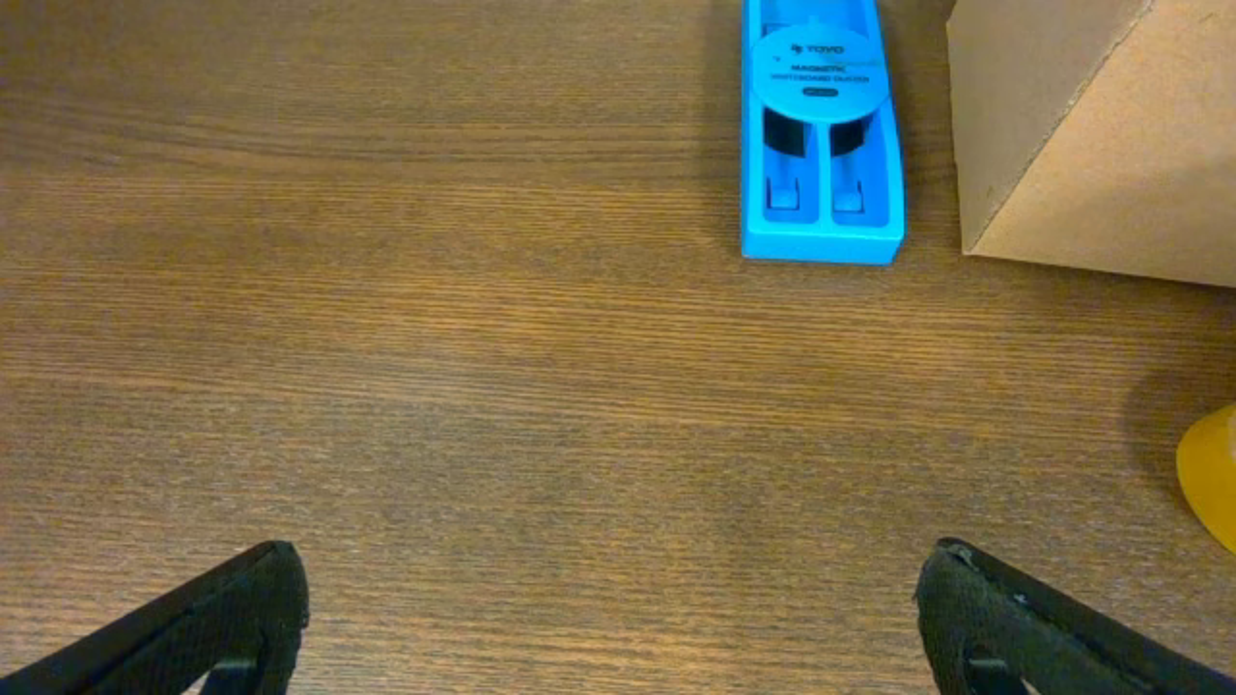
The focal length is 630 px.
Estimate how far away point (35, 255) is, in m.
0.247
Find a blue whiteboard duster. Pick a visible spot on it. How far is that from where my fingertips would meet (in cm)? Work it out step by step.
Where the fingertips would meet: pixel (613, 571), depth ≈ 9.5 cm
Blue whiteboard duster: pixel (821, 143), depth ≈ 22.2 cm
Forward = object depth − fingertip depth = 22.2 − 9.5 = 12.7 cm
Right of the fingertips ≈ 7.3 cm
Down from the fingertips ≈ -10.7 cm
Total distance = √(forward² + right² + down²) = √(12.7² + 7.3² + (-10.7)²) = 18.1 cm
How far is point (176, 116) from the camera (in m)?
0.283
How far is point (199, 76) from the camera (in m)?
0.295
